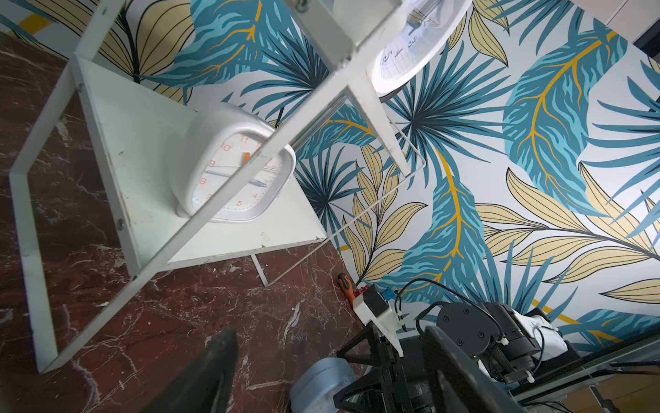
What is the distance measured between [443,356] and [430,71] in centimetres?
88.8

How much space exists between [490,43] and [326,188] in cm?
67.5

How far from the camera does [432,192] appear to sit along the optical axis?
2.460 ft

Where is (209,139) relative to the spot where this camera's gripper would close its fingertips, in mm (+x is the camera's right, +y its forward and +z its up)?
(-86, 71, 95)

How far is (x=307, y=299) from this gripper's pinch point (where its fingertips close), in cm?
46.9

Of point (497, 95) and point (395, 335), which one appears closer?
point (395, 335)

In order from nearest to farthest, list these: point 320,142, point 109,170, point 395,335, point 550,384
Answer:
point 109,170, point 395,335, point 550,384, point 320,142

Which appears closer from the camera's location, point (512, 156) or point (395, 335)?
point (395, 335)

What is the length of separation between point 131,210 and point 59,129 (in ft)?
0.97

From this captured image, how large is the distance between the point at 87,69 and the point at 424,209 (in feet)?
2.54

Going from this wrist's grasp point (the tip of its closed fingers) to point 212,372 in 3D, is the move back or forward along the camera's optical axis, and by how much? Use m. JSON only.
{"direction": "back", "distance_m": 0.021}

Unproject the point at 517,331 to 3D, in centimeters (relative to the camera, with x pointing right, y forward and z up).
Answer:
(26.7, 32.7, -16.8)

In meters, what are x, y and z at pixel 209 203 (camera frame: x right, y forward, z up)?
(-0.065, 0.126, 0.001)

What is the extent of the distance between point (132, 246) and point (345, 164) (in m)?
0.78

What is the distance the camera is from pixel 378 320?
0.33m

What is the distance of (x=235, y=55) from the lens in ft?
1.88

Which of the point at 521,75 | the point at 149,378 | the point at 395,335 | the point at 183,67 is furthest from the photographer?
the point at 521,75

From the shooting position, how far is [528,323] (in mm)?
385

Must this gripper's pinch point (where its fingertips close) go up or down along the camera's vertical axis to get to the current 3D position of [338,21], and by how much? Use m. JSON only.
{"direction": "up", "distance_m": 0.126}

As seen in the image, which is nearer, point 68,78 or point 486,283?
point 68,78

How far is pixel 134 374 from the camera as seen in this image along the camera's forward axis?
23.8cm

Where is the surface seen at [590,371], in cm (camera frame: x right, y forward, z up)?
(63.7, 56.2, -37.9)

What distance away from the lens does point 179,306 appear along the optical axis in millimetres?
310

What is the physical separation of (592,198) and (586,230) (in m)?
0.08

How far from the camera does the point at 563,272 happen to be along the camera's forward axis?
610mm

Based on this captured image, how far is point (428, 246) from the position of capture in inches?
29.42

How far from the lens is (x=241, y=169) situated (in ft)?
0.39
